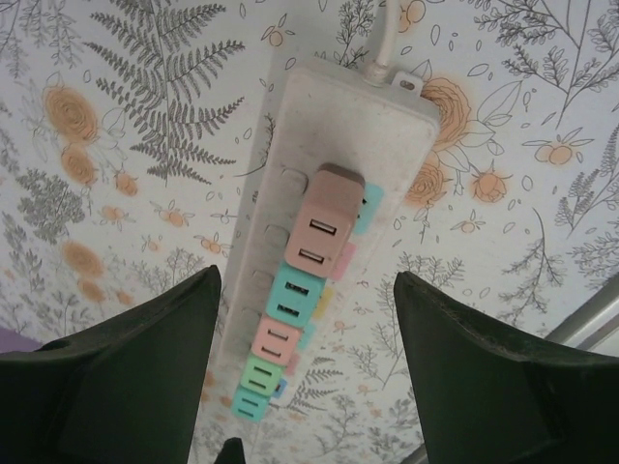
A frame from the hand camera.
Say whether the strip at column 289, row 126 is less than 3 centimetres from the pincer tips. -> no
How close are the fingertips to the big pink plug at column 323, row 226, distance-wise? Round it. Say it as you would aloud. -> three centimetres
